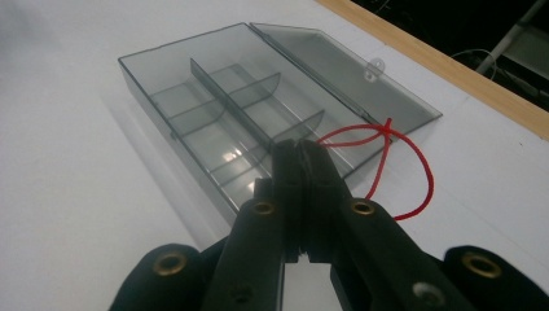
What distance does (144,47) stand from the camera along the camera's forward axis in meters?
0.299

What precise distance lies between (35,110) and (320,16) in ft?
1.129

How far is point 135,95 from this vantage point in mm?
231

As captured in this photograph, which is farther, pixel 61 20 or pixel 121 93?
pixel 61 20

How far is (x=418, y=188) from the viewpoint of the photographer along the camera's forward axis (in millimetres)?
234

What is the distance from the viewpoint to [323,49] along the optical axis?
1.112ft

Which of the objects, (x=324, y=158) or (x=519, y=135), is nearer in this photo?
(x=324, y=158)

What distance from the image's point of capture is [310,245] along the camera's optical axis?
0.083 m

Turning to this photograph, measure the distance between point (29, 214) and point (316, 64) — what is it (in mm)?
287

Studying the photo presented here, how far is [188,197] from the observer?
0.664ft

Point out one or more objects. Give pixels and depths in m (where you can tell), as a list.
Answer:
- lid [343, 64]: 0.326 m
- red thread [385, 158]

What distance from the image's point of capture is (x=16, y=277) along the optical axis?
15.9 centimetres

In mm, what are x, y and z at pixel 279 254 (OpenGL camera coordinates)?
(1, -21, -59)

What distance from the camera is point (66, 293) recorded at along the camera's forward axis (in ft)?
0.516

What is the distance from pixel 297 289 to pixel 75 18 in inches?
14.27

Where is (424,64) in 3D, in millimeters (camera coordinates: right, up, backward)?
(208, 126, -387)

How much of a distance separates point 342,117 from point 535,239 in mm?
177

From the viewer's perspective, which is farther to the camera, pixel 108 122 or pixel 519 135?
pixel 519 135
